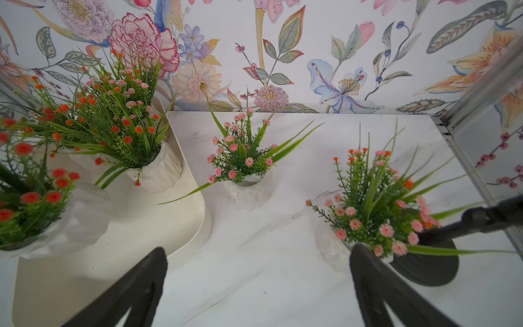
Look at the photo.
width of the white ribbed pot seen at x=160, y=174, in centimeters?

about 8.5 centimeters

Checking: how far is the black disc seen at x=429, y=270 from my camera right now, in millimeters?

about 277 millimeters

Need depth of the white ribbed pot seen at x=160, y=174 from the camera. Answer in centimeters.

about 34.1 centimeters

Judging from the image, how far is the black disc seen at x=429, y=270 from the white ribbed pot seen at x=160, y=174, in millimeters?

about 464 millimeters

